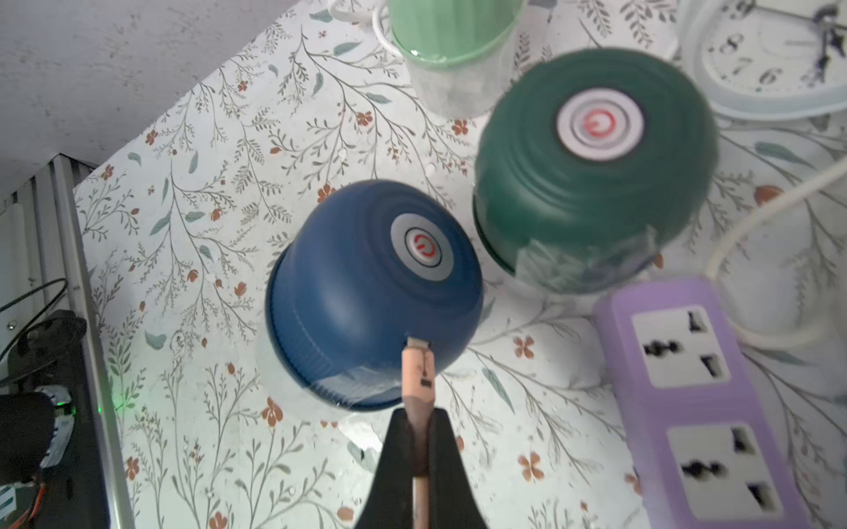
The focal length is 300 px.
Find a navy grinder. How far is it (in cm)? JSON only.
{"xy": [366, 292], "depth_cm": 9.1}
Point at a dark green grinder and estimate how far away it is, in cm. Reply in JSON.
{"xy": [591, 184], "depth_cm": 9.6}
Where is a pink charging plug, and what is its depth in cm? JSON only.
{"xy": [416, 371], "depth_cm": 7.6}
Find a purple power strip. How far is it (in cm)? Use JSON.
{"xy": [687, 367], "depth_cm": 14.4}
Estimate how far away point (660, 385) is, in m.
0.144
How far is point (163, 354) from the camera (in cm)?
25.5
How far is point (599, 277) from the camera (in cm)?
11.5
